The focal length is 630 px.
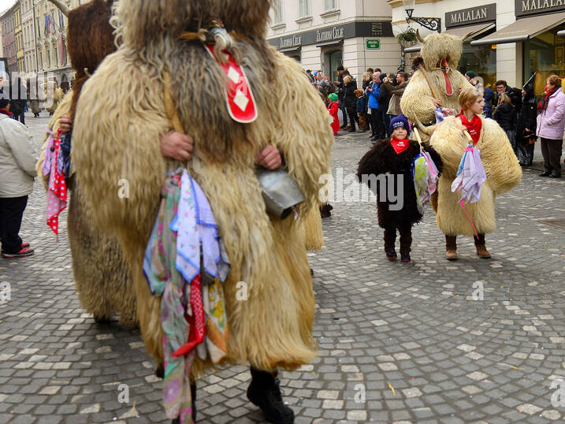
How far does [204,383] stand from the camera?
3.82 m

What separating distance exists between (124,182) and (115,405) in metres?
1.44

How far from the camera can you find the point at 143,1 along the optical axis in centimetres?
285

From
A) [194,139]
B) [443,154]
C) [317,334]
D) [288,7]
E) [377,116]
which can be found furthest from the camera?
[288,7]

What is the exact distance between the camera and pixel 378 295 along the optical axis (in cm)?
525

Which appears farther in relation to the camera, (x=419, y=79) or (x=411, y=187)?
(x=419, y=79)

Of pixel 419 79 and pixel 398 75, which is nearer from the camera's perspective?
pixel 419 79

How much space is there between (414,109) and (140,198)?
4.95 meters

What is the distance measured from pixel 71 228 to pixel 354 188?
680cm

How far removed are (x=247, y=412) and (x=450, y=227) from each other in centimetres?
351

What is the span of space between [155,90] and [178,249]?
71 centimetres

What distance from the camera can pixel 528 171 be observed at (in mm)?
11869

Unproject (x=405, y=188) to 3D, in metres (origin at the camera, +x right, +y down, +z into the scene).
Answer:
(1.22, -0.23, 6.18)

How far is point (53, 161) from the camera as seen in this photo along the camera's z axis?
4710mm

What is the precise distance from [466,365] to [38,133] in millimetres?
21812

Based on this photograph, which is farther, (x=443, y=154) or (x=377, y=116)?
(x=377, y=116)

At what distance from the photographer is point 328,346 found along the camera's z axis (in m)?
4.21

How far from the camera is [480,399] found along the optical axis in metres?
3.33

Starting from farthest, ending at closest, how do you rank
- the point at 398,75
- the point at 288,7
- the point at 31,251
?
the point at 288,7, the point at 398,75, the point at 31,251

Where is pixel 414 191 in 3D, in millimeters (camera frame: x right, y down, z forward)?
(1312, -199, 6160)

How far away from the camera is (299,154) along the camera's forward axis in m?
2.98

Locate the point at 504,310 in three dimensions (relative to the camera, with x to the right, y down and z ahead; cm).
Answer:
(171, 76, 469)

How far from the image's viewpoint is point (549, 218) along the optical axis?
7842 mm
